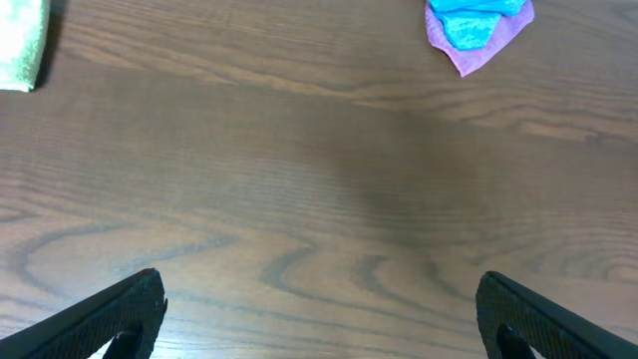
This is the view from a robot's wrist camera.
- In the image from the wrist camera, what shift lines the gripper up on the green cloth at (25, 46) in millimeters? Format: JSON Use signs: + is right and up.
- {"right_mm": -307, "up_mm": 57}
- If the end effector travels 200 mm straight along where it's pointed, does it stop short of the green cloth at (25, 46)? Format: JSON
- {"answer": true}
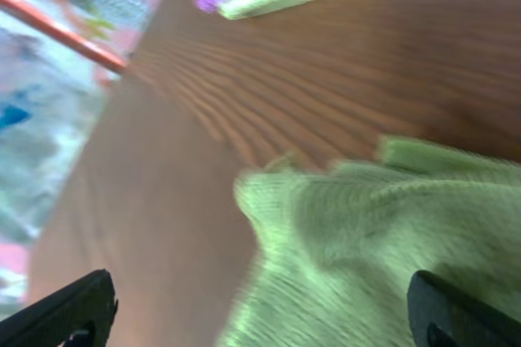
- In the image from the wrist camera, what shift lines the gripper up on the green cloth at (459, 214) in millimeters? Format: JSON Use signs: + is right and up.
- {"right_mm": 67, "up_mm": 17}
- If the end effector travels 9 mm straight along where it's pointed, does it stop short of the green cloth at (459, 214)? Format: JSON
- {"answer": true}
